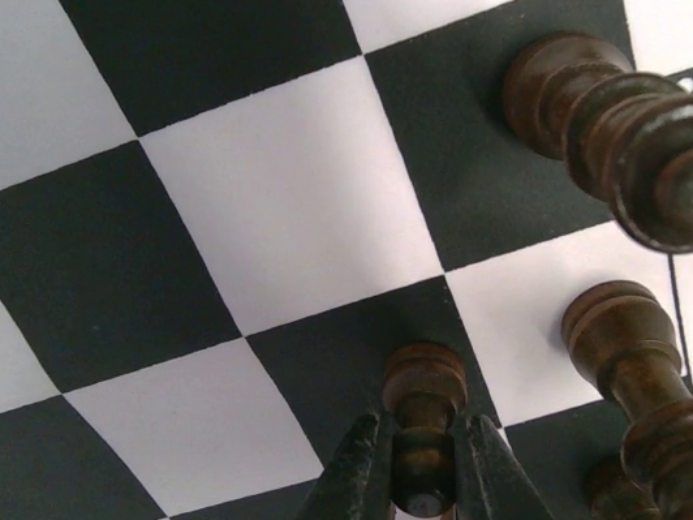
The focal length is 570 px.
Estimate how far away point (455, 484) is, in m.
0.084
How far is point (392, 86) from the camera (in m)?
0.083
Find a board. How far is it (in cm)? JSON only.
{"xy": [207, 193], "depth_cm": 9.0}
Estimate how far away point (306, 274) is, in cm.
9.6
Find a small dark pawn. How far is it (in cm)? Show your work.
Location: (426, 373)
Endpoints: (424, 343), (424, 516)
Apparent size = 516 − 343 = 173 px
Physical size ≈ 2.8 cm
Depth = focal length × physical size ÷ apparent size = 570 × 2.8 ÷ 173 = 9.2 cm
